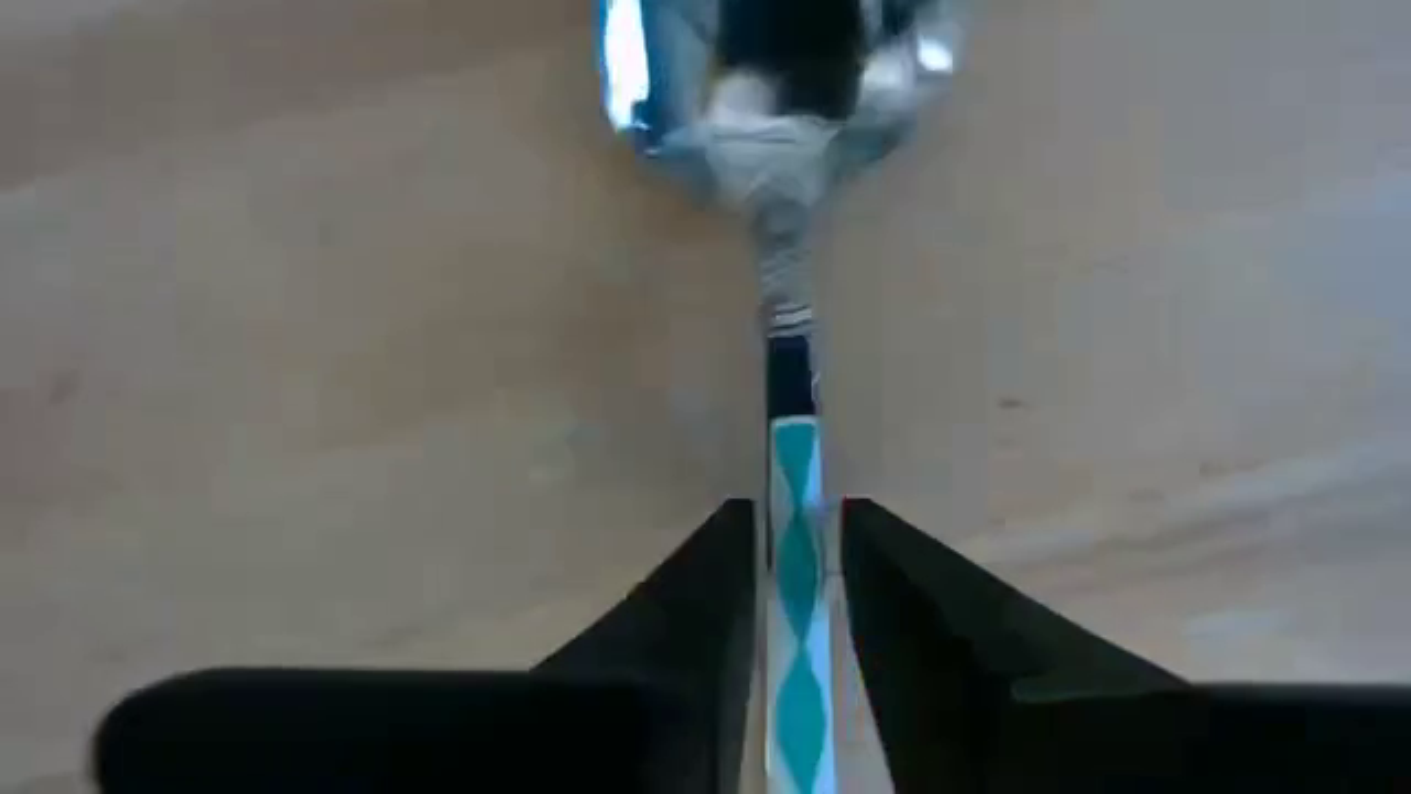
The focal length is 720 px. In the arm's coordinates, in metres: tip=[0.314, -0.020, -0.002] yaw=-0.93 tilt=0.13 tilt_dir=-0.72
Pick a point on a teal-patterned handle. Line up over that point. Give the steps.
Teal-patterned handle: pixel (792, 554)
Going straight down, the gripper lands at: (777, 529)
Error right in the picture ~ 0.000 m
Error up in the picture ~ 0.001 m
Picture right, in the arm's axes = (cos(yaw), sin(yaw)) = (cos(-0.93), sin(-0.93)) = (0.598, -0.802)
Picture up, in the arm's axes = (-sin(yaw), cos(yaw)) = (0.802, 0.598)
Move = error right * picture right + error up * picture up = 0.000 * (0.598, -0.802) + 0.001 * (0.802, 0.598) = (0.001, 0.001) m
Target = tip + move = (0.314, -0.020) + (0.001, 0.001) = (0.315, -0.019) m
Length of the move = sqrt(0.001**2 + 0.001**2) = 0.001 m
Lined up before moving (within 0.02 m)? 0.001 < 0.02, so yes
